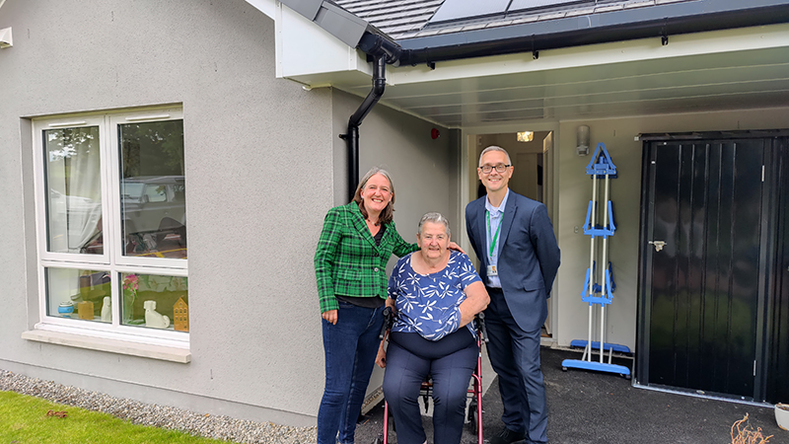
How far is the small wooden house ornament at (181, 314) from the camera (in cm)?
409.4
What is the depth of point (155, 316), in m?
4.223
